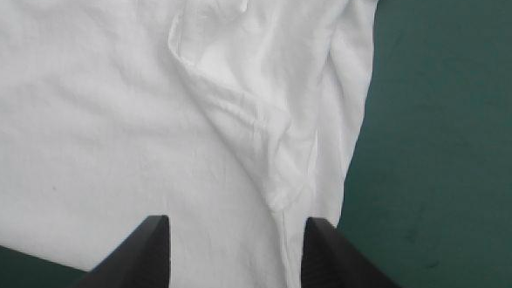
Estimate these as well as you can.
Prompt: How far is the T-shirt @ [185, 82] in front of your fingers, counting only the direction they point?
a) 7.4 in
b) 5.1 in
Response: a) 7.4 in

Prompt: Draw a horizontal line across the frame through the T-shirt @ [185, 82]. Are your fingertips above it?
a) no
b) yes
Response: a) no

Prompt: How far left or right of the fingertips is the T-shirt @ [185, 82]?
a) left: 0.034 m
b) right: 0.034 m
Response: a) left: 0.034 m

